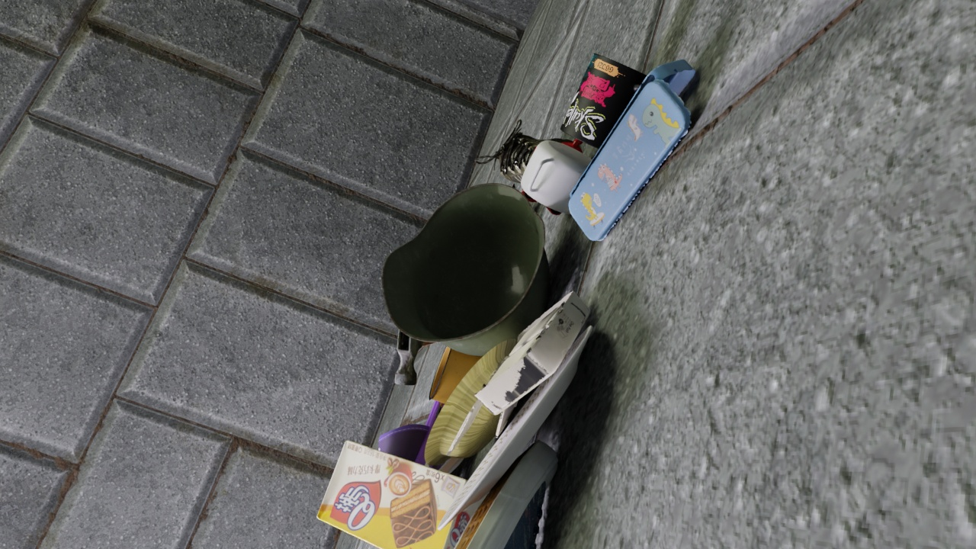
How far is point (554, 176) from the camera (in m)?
0.980
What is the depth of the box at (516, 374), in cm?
73.6
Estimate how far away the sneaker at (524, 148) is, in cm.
119.4
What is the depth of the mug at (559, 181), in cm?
92.3
